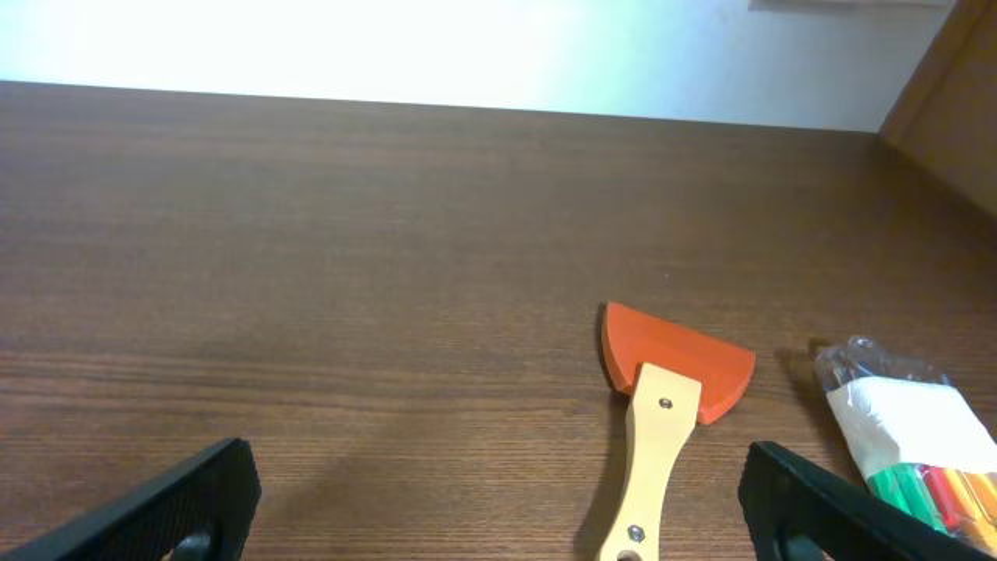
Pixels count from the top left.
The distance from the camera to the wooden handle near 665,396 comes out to 28 centimetres.
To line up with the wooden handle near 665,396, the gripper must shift right.
